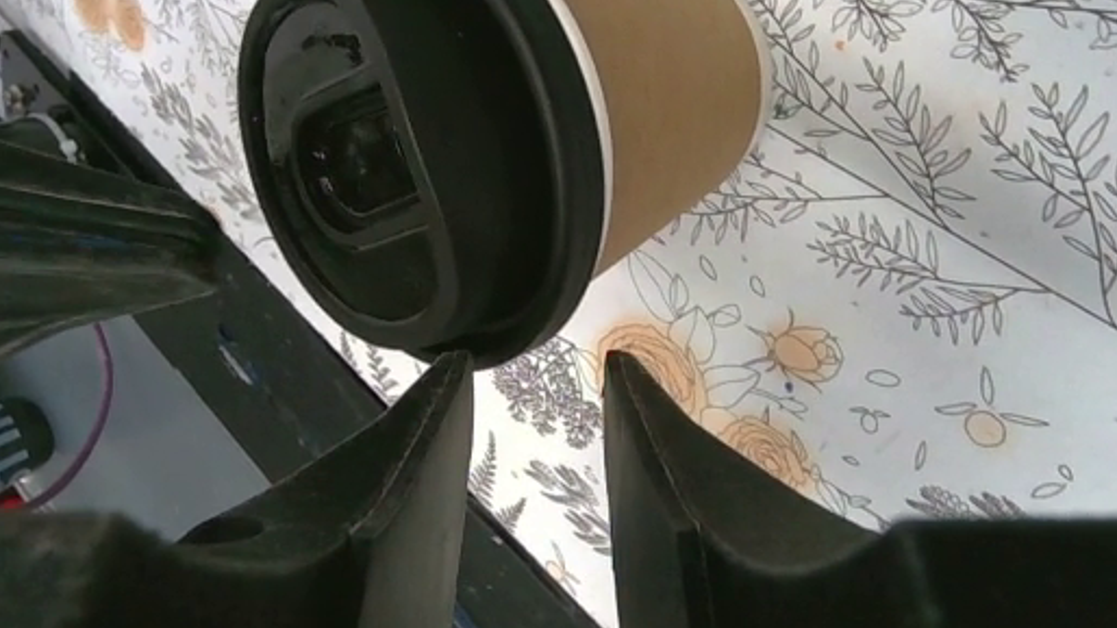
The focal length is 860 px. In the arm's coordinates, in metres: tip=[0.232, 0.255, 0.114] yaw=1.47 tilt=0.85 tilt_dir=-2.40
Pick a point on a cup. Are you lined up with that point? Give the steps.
Cup: pixel (483, 109)
Where the gripper would land, going straight down: (792, 232)
Error right in the picture ≈ -0.005 m
Error up in the picture ≈ 0.046 m
Picture right, in the arm's axes = (cos(yaw), sin(yaw)) = (cos(1.47), sin(1.47)) = (0.101, 0.995)
Picture up, in the arm's axes = (-sin(yaw), cos(yaw)) = (-0.995, 0.101)
Move = error right × picture right + error up × picture up = -0.005 × (0.101, 0.995) + 0.046 × (-0.995, 0.101) = (-0.046, 0.000) m
New position = tip + move = (0.232, 0.255) + (-0.046, 0.000) = (0.186, 0.255) m
Distance to move = √((-0.046)² + 0.000²) = 0.046 m
Lined up (within 0.02 m)? 0.046 ≥ 0.02, so no
